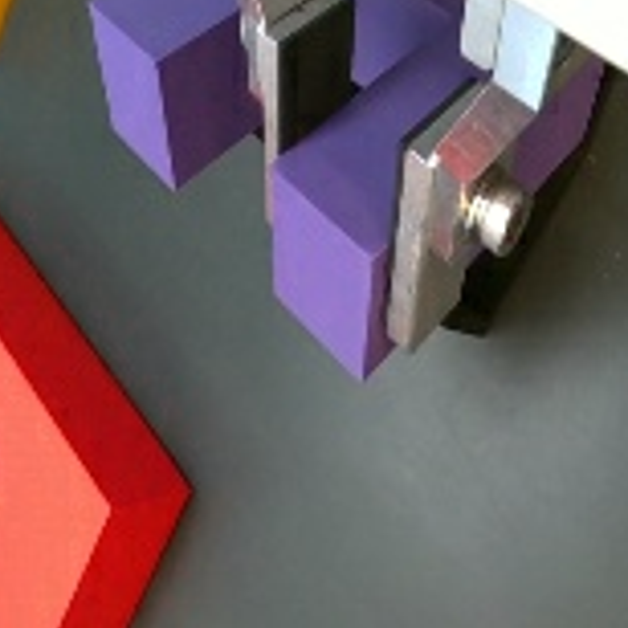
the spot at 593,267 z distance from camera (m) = 0.22
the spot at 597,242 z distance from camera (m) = 0.22
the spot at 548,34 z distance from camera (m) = 0.10
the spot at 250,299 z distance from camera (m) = 0.28
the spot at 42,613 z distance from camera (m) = 0.26
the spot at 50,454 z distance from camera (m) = 0.26
